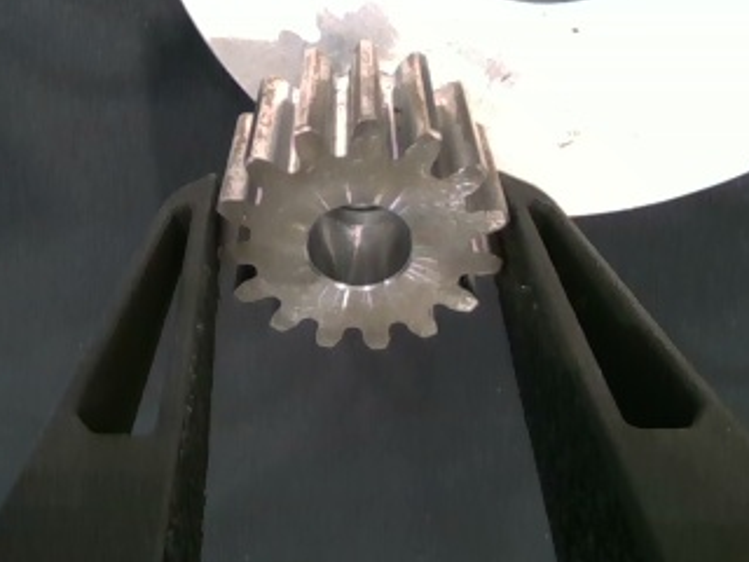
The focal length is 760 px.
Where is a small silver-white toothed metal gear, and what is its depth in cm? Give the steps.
Pixel: (361, 200)
Opposite edges: (229, 224), (494, 166)
Apparent size = √((494 − 229)² + (224 − 166)²) = 271 px
True size ≈ 3.8 cm
Depth = focal length × true size ÷ apparent size = 760 × 3.8 ÷ 271 = 10.7 cm
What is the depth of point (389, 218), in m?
0.112
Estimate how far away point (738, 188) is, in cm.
14.8
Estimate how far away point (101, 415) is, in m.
0.083
